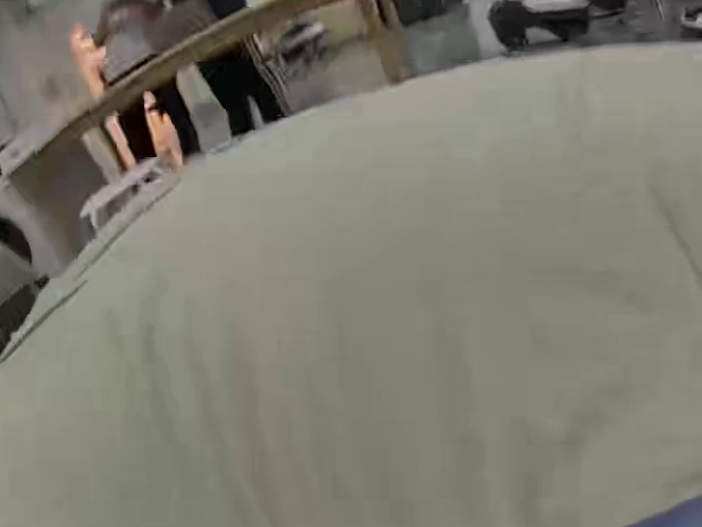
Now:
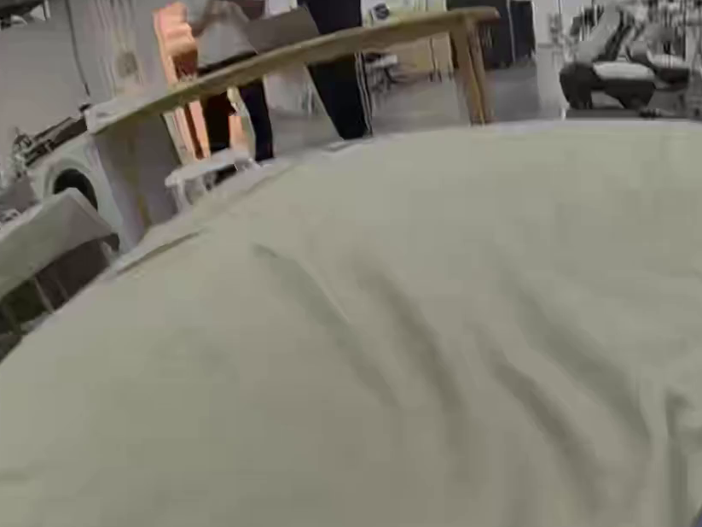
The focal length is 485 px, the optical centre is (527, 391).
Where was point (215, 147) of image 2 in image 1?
[140, 157]
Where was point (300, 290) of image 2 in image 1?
[131, 384]
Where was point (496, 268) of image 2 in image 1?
[333, 321]
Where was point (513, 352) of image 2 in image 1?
[325, 492]
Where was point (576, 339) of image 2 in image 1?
[413, 457]
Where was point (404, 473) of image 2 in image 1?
out of view
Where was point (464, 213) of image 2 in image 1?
[320, 227]
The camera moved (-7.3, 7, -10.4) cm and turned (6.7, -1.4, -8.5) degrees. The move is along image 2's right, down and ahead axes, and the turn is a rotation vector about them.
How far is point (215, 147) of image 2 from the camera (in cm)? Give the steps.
In image 1: (140, 157)
Lens distortion: too large to triangulate
Depth ≈ 213.6 cm
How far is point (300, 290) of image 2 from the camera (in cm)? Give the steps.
In image 1: (131, 384)
Lens distortion: too large to triangulate
Depth ≈ 37.1 cm
